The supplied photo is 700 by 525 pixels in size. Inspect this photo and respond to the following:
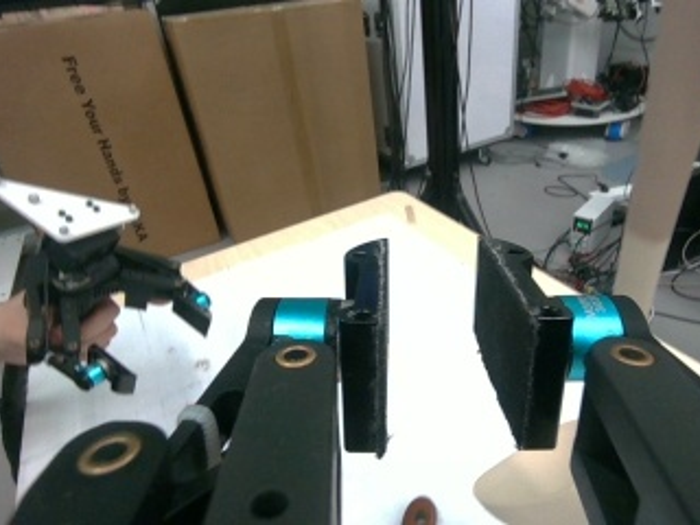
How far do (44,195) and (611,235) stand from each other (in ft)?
6.14

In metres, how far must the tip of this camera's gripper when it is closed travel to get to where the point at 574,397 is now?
0.37

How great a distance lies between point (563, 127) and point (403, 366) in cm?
293.1

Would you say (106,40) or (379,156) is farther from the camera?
(379,156)

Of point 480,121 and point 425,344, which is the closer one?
point 425,344

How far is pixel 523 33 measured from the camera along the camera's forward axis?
9.336 feet

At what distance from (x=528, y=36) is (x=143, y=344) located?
3072 millimetres

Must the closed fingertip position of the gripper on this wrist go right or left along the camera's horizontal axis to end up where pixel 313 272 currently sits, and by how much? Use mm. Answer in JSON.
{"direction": "left", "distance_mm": 65}

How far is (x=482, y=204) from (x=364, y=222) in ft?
5.23

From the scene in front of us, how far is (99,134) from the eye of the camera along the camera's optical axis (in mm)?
1783

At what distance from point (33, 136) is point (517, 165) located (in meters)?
2.16

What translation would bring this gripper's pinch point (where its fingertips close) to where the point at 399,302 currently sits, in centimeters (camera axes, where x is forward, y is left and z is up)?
(45.2, -4.2, -4.2)

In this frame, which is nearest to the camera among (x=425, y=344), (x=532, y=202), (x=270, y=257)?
(x=425, y=344)

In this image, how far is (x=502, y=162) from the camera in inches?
102.48

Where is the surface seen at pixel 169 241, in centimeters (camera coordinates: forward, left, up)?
(206.7, 75.7, 8.8)

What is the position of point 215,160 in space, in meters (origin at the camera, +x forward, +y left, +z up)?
(1.928, 0.529, 0.404)

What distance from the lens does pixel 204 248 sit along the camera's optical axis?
214.0cm

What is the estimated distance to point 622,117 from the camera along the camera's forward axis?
2.67 m

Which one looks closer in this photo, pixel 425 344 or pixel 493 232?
pixel 425 344

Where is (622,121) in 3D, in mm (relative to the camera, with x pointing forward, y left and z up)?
(2686, -1611, 836)

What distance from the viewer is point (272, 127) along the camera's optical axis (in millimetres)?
1973

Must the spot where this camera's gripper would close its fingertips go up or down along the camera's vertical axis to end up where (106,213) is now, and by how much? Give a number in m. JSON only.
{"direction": "up", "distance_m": 0.044}

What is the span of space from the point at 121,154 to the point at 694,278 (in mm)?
2104

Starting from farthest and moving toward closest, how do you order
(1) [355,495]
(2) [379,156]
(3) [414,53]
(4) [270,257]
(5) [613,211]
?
(2) [379,156] > (5) [613,211] > (3) [414,53] > (4) [270,257] > (1) [355,495]

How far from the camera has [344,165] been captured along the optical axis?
220.7cm

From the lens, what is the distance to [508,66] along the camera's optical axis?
2.44 meters

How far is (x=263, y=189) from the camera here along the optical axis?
6.781ft
